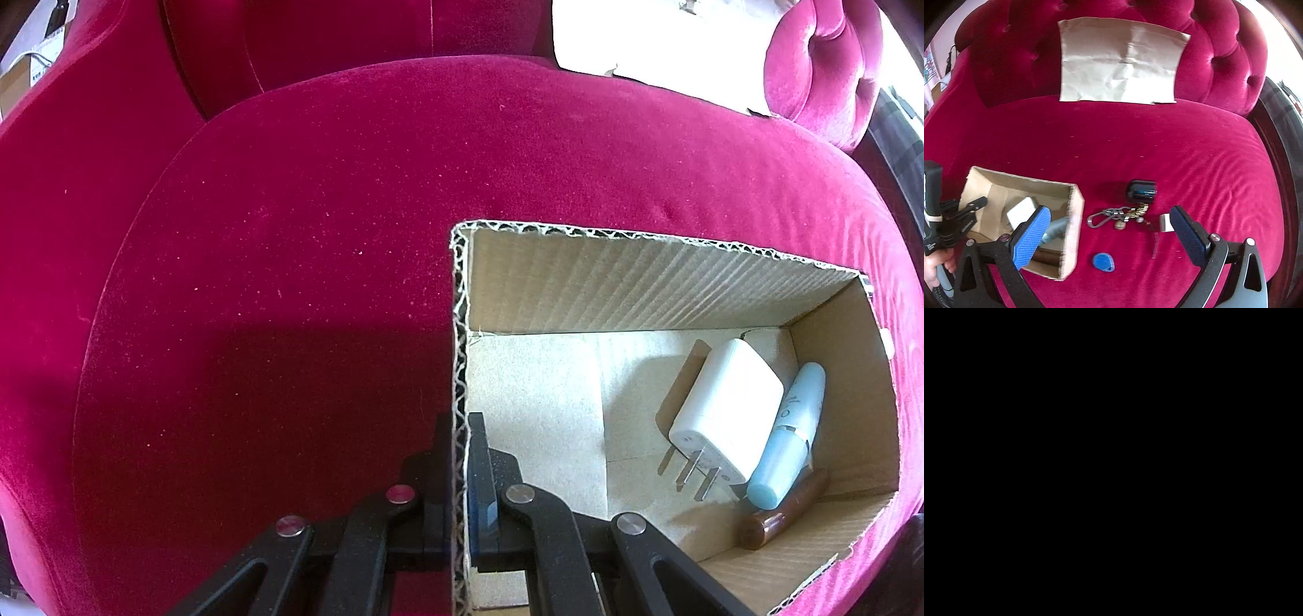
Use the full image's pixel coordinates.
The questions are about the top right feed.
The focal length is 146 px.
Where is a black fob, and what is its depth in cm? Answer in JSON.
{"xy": [1141, 190], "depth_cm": 19.8}
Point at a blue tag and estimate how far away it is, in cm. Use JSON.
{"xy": [1104, 262], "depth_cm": 17.3}
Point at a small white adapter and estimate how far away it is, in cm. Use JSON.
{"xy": [1166, 222], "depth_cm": 18.5}
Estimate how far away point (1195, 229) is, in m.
0.07
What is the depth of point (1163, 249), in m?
0.18
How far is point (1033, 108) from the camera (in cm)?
33.7
